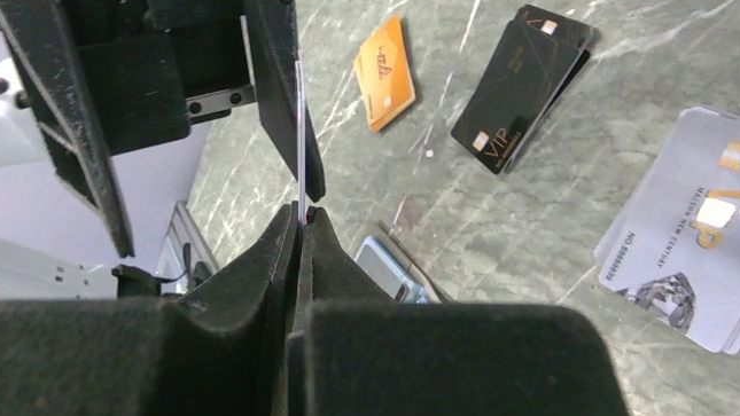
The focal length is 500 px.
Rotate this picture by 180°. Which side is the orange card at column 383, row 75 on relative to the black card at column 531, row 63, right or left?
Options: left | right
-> right
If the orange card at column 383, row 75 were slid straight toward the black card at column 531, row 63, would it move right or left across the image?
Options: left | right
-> right
